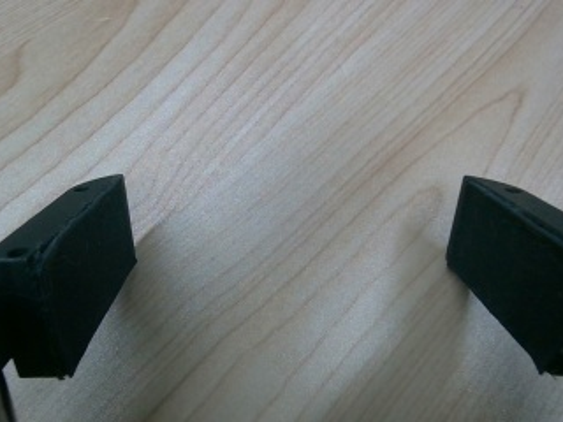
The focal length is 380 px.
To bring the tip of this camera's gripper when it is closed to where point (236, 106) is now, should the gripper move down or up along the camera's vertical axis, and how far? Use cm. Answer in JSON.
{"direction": "up", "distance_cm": 2.9}

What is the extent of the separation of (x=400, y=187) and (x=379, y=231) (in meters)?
0.02

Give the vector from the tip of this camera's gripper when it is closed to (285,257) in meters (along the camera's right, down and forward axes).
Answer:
(0.000, 0.017, -0.005)

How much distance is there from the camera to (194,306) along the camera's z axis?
0.10 m

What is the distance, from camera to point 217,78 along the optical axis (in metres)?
0.12

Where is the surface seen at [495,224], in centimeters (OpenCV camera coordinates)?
(4.4, 0.3, 8.0)

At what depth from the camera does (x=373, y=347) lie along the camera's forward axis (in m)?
0.10

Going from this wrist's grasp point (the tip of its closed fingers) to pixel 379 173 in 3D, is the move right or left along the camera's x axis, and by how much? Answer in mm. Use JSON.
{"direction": "right", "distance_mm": 28}

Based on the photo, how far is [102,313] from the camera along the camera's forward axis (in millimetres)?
77

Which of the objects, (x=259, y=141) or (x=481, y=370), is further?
(x=259, y=141)

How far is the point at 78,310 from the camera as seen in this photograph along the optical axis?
0.226 feet

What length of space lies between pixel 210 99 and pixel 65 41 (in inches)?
2.21

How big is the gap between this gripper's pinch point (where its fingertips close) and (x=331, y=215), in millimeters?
15

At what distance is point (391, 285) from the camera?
0.10 metres

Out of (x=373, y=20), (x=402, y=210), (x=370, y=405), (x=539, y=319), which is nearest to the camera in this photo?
(x=539, y=319)

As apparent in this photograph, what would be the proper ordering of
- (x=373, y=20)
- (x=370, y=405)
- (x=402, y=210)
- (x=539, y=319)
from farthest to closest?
1. (x=373, y=20)
2. (x=402, y=210)
3. (x=370, y=405)
4. (x=539, y=319)

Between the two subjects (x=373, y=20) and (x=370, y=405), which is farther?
(x=373, y=20)

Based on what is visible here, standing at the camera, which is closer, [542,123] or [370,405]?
[370,405]

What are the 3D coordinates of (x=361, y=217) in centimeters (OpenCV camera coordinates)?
(2.2, 0.2, 10.9)

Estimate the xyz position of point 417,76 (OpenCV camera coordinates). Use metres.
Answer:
(0.046, -0.045, 0.130)

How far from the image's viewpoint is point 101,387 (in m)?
0.09

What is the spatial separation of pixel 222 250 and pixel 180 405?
0.126 ft

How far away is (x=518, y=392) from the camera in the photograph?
0.306 feet

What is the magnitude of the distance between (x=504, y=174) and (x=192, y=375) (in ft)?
0.34

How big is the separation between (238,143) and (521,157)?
0.09m

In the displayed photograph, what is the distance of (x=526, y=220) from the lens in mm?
72

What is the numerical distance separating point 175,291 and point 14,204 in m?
0.05
